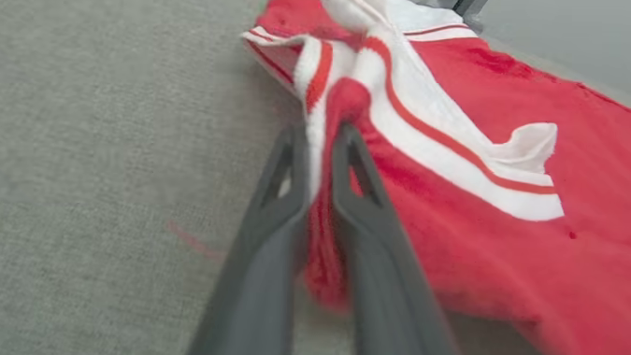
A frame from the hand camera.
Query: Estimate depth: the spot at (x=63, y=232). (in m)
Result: 0.167 metres
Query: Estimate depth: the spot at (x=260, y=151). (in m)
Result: 0.214 metres
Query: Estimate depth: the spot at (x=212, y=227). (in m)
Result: 0.186 metres
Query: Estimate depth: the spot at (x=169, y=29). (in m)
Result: 0.243 metres
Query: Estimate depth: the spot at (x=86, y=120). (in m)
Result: 0.194 metres
